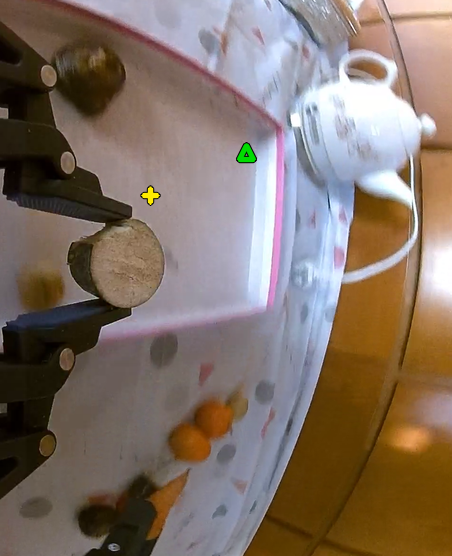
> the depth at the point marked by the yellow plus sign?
7.5 inches
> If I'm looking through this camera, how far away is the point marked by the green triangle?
10.5 inches
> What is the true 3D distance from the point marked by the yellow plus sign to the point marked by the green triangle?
4.9 inches
